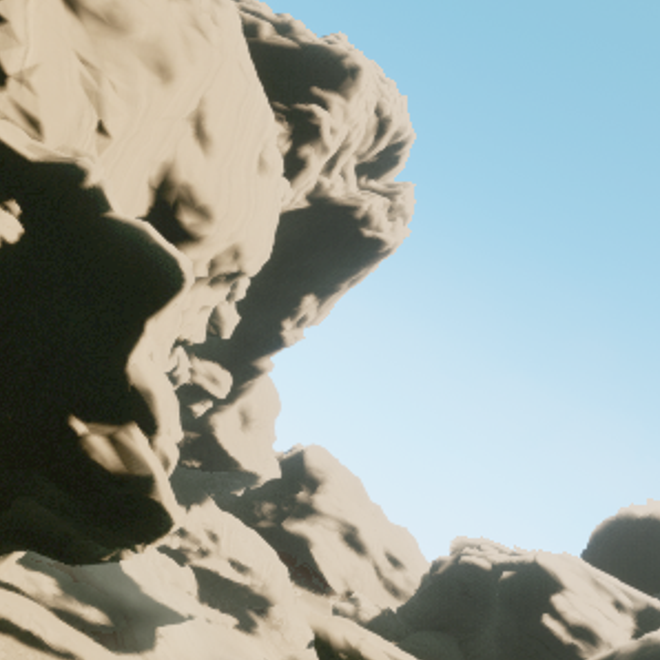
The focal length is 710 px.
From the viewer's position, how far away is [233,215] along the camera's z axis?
27.3m

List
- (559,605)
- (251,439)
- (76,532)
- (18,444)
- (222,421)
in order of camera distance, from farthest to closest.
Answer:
(251,439) > (222,421) > (559,605) > (76,532) > (18,444)

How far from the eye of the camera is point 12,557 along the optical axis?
32.7 meters

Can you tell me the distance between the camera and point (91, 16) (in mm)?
21714

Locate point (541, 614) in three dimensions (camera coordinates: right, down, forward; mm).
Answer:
(13844, 18591, 48961)

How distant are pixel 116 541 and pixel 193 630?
159ft

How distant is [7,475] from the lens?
46.9 ft

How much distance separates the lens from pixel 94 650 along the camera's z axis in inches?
1731

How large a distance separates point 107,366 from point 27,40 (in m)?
9.43

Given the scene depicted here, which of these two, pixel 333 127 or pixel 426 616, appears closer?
pixel 333 127

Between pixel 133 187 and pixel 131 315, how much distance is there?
31.9 ft

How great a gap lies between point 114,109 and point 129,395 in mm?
8981

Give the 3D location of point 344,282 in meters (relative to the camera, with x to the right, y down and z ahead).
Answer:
(1.15, -4.64, 65.17)

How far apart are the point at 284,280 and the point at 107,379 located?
44849mm

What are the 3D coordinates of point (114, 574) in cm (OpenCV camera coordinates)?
(-1497, 1658, 4947)

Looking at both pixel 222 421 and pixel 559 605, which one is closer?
pixel 559 605

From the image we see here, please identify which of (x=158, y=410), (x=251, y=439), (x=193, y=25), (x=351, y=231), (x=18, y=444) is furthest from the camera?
(x=251, y=439)

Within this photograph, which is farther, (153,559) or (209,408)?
(209,408)

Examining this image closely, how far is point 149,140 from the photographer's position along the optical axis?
21.9m

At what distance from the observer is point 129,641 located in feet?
154

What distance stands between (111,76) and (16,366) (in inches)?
417

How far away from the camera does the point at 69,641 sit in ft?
141

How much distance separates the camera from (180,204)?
2525 cm
